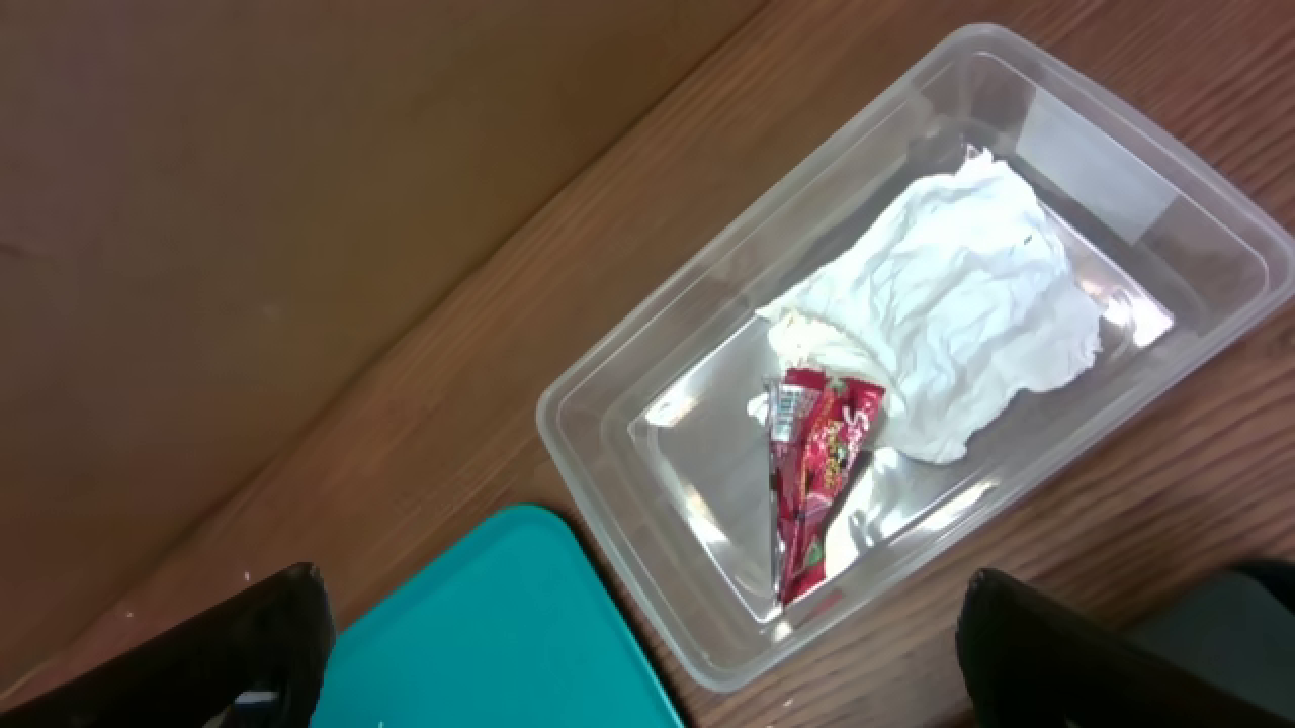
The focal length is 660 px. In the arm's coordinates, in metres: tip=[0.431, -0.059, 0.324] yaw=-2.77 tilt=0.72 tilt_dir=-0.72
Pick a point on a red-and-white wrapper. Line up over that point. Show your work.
Red-and-white wrapper: pixel (814, 476)
Going straight down, the gripper lands at: (851, 520)
Gap right in the image ≈ -0.014 m
Gap up in the image ≈ 0.026 m
Image right, in the arm's axes = (cos(yaw), sin(yaw)) = (cos(-2.77), sin(-2.77)) = (-0.932, -0.363)
Image up, in the arm's axes = (-sin(yaw), cos(yaw)) = (0.363, -0.932)
Move = gap right × image right + gap up × image up = -0.014 × (-0.932, -0.363) + 0.026 × (0.363, -0.932) = (0.022, -0.019) m
Target = tip + move = (0.431, -0.059) + (0.022, -0.019) = (0.453, -0.078) m
Length of the move = √(0.022² + (-0.019)²) = 0.029 m
Lined up before the move (within 0.02 m)? 0.029 ≥ 0.02, so no
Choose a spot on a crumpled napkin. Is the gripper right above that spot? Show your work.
Crumpled napkin: pixel (952, 322)
Going straight down, the gripper lands at: (851, 520)
Gap right in the image ≈ 0.063 m
Gap up in the image ≈ 0.112 m
Image right, in the arm's axes = (cos(yaw), sin(yaw)) = (cos(-2.77), sin(-2.77)) = (-0.932, -0.363)
Image up, in the arm's axes = (-sin(yaw), cos(yaw)) = (0.363, -0.932)
Move = gap right × image right + gap up × image up = 0.063 × (-0.932, -0.363) + 0.112 × (0.363, -0.932) = (-0.018, -0.127) m
Target = tip + move = (0.431, -0.059) + (-0.018, -0.127) = (0.413, -0.186) m
Length of the move = √((-0.018)² + (-0.127)²) = 0.128 m
Lined up (within 0.02 m)? 0.128 ≥ 0.02, so no
